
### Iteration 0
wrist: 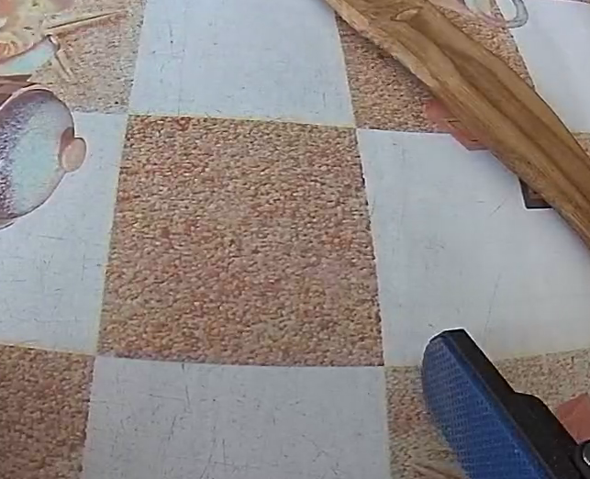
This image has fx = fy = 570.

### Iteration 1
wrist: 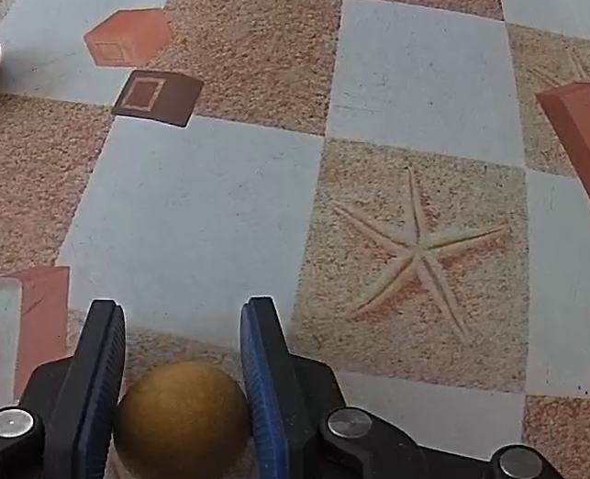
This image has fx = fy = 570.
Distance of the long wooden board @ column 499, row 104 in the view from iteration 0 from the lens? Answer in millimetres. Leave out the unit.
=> 148
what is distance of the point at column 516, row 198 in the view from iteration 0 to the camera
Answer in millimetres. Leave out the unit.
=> 148
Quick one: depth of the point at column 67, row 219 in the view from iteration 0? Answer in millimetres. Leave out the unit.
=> 125
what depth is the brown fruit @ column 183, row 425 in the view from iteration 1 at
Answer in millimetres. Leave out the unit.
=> 96
